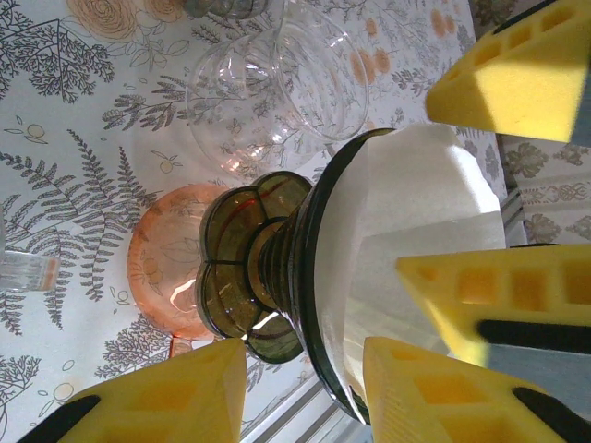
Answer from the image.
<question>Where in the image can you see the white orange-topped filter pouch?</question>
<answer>no white orange-topped filter pouch visible</answer>
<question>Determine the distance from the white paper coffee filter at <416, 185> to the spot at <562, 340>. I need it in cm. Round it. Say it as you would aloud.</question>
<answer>five centimetres</answer>
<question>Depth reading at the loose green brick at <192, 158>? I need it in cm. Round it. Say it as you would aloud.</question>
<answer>not in the image</answer>
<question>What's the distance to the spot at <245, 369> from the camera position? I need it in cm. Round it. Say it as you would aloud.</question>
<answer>nine centimetres</answer>
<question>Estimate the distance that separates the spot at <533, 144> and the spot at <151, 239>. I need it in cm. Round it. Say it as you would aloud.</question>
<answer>sixty-nine centimetres</answer>
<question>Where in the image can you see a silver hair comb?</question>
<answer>no silver hair comb in this image</answer>
